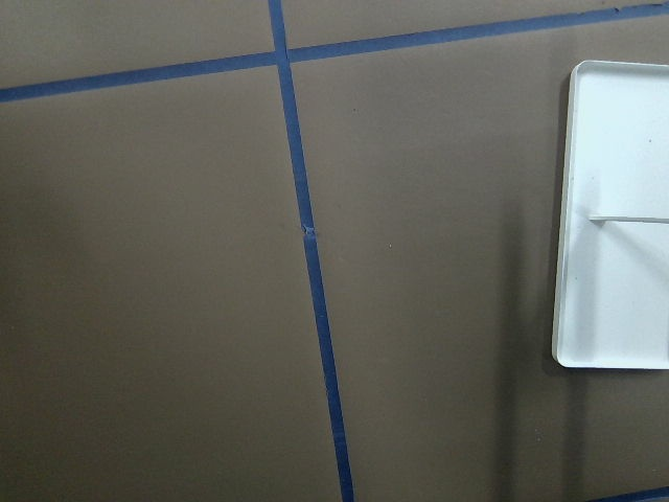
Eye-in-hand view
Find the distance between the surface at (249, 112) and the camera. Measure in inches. 14.7 inches
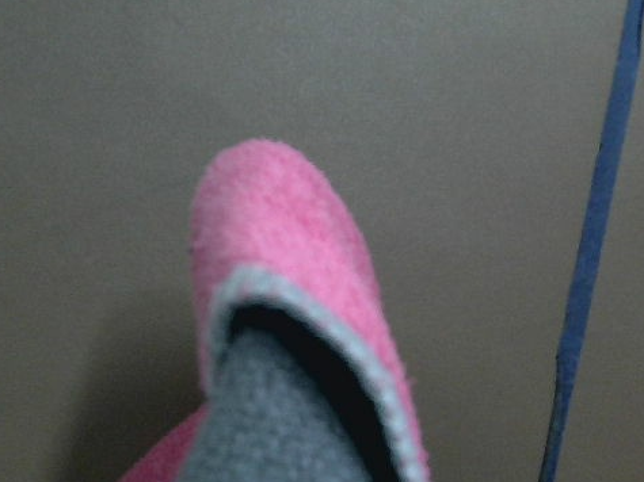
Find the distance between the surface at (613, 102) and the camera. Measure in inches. 10.1 inches
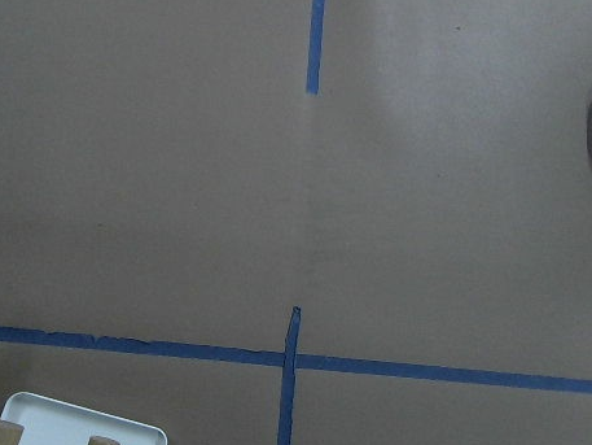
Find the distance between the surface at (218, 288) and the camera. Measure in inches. 16.8 inches
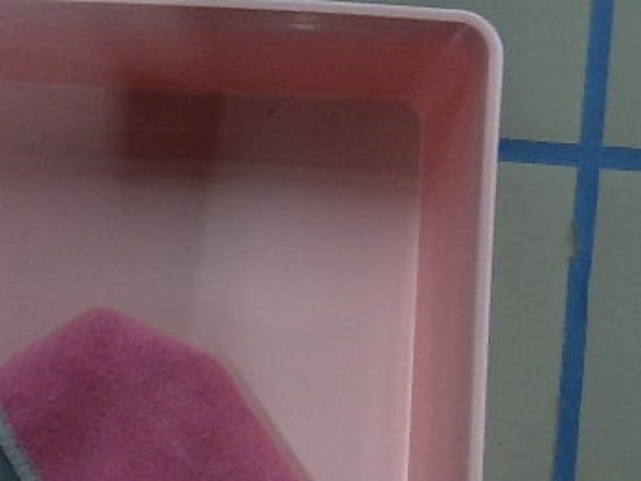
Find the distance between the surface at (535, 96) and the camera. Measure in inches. 14.9 inches
